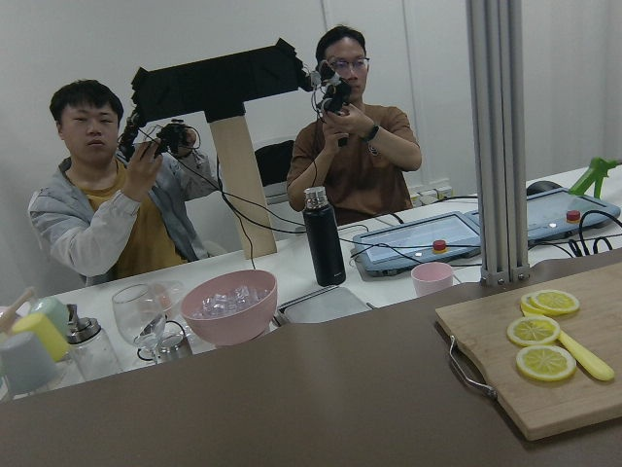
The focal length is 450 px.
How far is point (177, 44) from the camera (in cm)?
228.2
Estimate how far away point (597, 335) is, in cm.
52.9
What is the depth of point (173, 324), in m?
0.99
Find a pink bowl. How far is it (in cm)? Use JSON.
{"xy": [236, 328], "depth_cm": 82.4}
